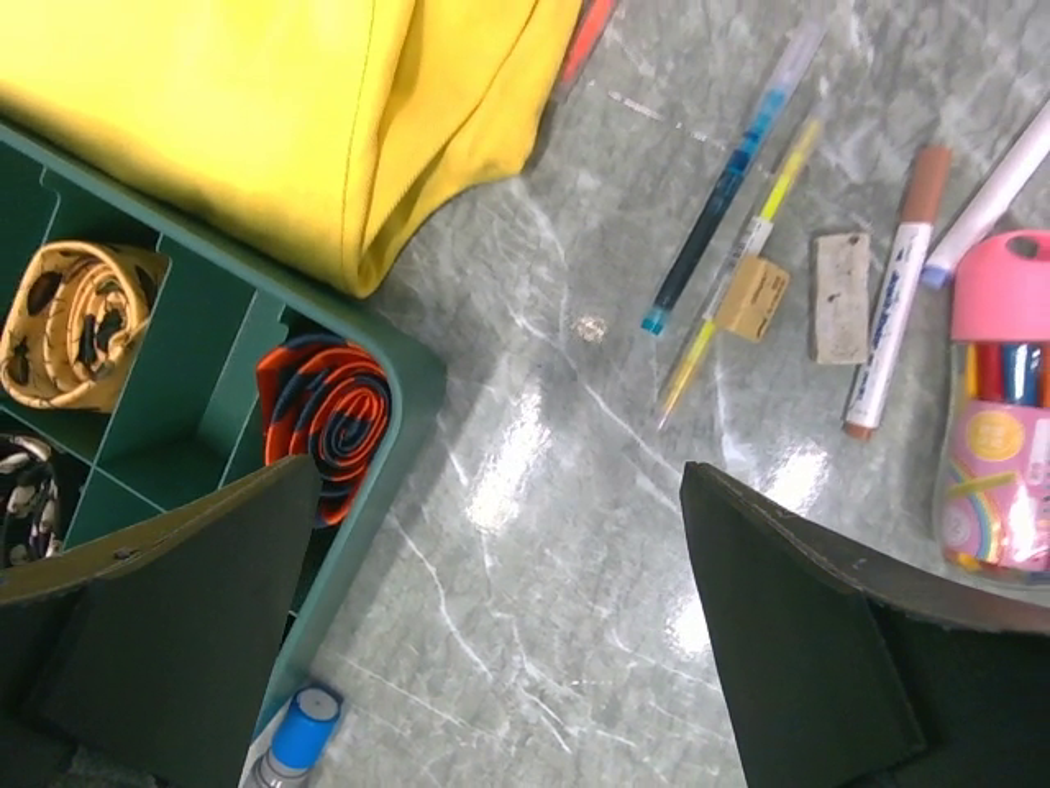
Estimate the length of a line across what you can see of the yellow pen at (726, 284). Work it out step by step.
Physical span ≈ 14.7 cm
Endpoints: (661, 408), (822, 102)
Span in the image = √((822 − 661)² + (408 − 102)²) = 346 px
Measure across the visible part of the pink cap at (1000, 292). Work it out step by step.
Physical span ≈ 4.1 cm
Endpoints: (1000, 235), (1000, 340)
Span in the image = 340 − 235 = 105 px
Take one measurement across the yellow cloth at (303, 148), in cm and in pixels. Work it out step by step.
Physical span ≈ 21.1 cm
Endpoints: (68, 148), (530, 148)
Span in the image = 530 − 68 = 462 px
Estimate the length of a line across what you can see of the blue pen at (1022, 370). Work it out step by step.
Physical span ≈ 2.2 cm
Endpoints: (1022, 343), (1022, 404)
Span in the image = 404 − 343 = 61 px
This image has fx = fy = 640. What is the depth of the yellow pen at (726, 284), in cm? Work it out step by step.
Depth = focal length × physical span ÷ span in the image = 640 × 14.7 ÷ 346 = 27.2 cm
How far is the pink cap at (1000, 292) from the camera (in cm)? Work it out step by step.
Depth = focal length × physical span ÷ span in the image = 640 × 4.1 ÷ 105 = 25.0 cm
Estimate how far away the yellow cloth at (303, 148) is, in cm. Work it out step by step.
Depth = focal length × physical span ÷ span in the image = 640 × 21.1 ÷ 462 = 29.2 cm
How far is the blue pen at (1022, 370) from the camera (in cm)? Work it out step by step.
Depth = focal length × physical span ÷ span in the image = 640 × 2.2 ÷ 61 = 23.1 cm
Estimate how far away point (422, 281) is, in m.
0.315
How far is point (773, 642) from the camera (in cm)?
9.6
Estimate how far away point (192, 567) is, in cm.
9.5
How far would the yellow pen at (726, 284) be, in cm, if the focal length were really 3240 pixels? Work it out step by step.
Depth = focal length × physical span ÷ span in the image = 3240 × 14.7 ÷ 346 = 137.7 cm
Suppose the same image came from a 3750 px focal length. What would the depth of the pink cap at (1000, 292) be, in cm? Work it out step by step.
Depth = focal length × physical span ÷ span in the image = 3750 × 4.1 ÷ 105 = 146.4 cm
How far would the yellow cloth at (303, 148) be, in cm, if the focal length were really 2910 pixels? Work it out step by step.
Depth = focal length × physical span ÷ span in the image = 2910 × 21.1 ÷ 462 = 132.9 cm
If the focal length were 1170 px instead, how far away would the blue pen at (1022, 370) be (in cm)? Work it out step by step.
Depth = focal length × physical span ÷ span in the image = 1170 × 2.2 ÷ 61 = 42.2 cm
